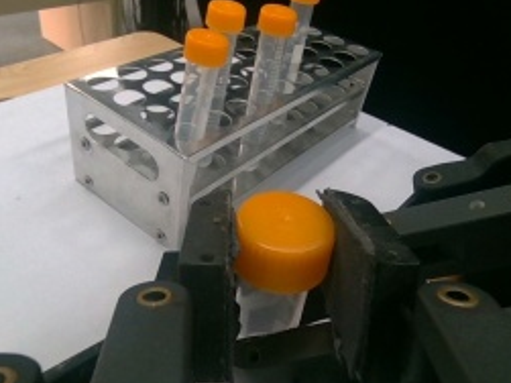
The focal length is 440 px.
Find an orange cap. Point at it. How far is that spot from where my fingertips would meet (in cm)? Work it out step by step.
Where the fingertips would meet: pixel (270, 229), depth: about 11.2 cm
Orange cap: pixel (284, 223), depth: about 9.3 cm
Forward = object depth - fingertip depth = 9.3 - 11.2 = -1.9 cm
Right of the fingertips: about 0.1 cm
Down from the fingertips: about -0.2 cm
Distance = sqrt(forward^2 + right^2 + down^2) = sqrt((-1.9)^2 + 0.1^2 + (-0.2)^2) = 1.9 cm
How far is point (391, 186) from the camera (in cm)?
35.8
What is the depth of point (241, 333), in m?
0.105
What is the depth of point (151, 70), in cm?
29.2
